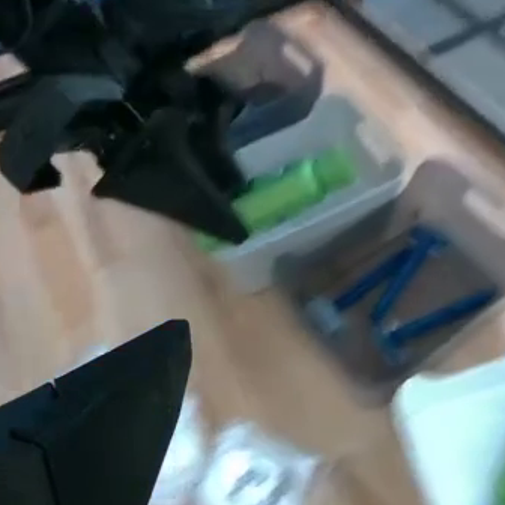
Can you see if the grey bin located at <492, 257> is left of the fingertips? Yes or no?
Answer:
no
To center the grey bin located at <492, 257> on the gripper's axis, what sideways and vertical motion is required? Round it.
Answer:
right 0.15 metres / down 0.10 metres
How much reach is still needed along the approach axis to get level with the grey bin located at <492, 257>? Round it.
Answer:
0.34 metres
